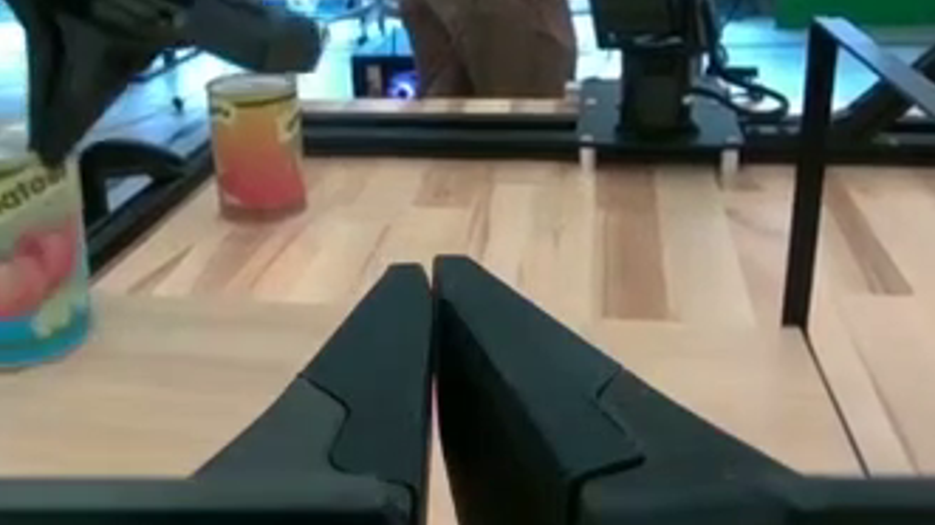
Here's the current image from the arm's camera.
Operator: In this wrist-cam shot, is the tomato can near (15, 249) on the left or the right side of the fingers?
(A) right
(B) left
Robot: (B)
Operator: How far away along the pointing direction is the tomato can near (15, 249) from the gripper fingertips?
(A) 7.1 in
(B) 9.9 in
Robot: (B)
